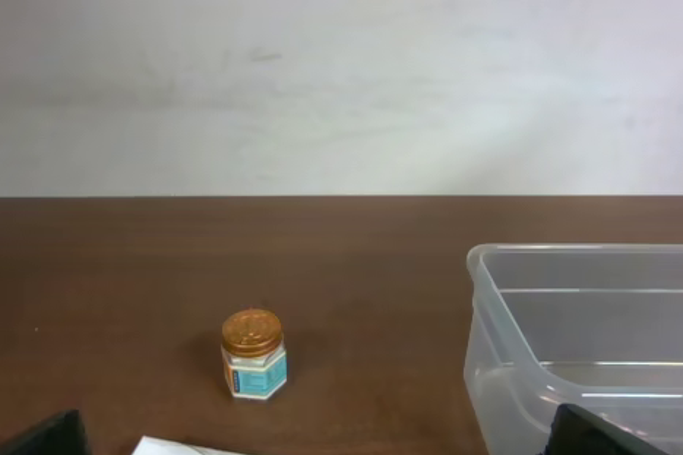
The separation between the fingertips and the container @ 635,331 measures 350 mm.
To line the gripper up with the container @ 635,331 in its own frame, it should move 235 mm to the right and 128 mm down.
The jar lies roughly 219 mm from the fingertips.
